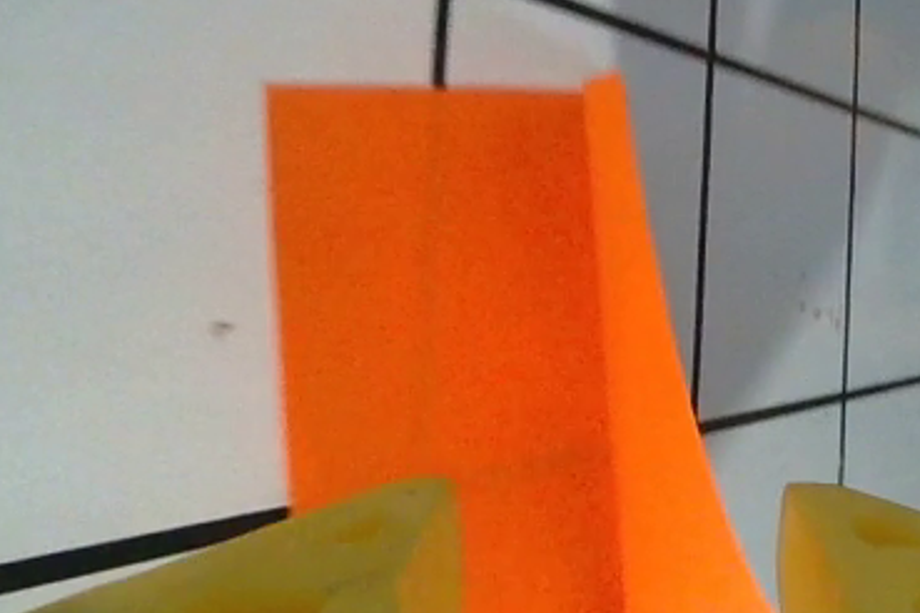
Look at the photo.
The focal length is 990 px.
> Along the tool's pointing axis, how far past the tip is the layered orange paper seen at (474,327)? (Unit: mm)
92 mm
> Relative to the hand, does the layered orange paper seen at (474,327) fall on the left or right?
Left
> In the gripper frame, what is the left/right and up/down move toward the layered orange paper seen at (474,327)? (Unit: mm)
27 mm left / 43 mm down
